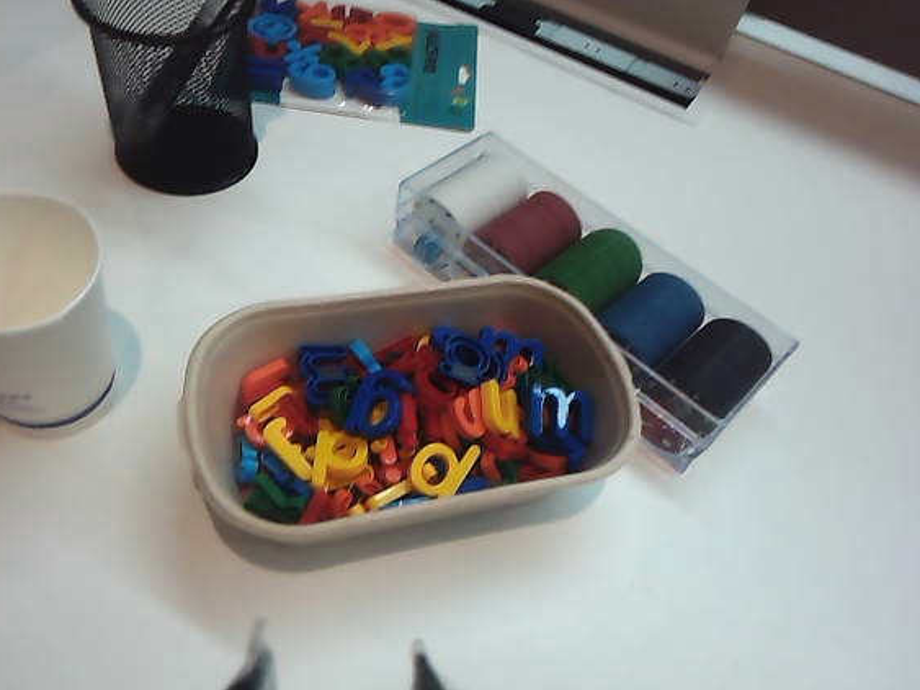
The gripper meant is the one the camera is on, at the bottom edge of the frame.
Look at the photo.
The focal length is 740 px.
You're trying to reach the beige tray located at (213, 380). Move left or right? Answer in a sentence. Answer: Aligning the TCP with the beige tray located at (213, 380) requires a shift to the left.
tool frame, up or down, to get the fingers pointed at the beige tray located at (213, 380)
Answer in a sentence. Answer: In gripper coordinates, the vertical direction toward the beige tray located at (213, 380) is down.
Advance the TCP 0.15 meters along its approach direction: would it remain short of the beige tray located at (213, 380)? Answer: yes
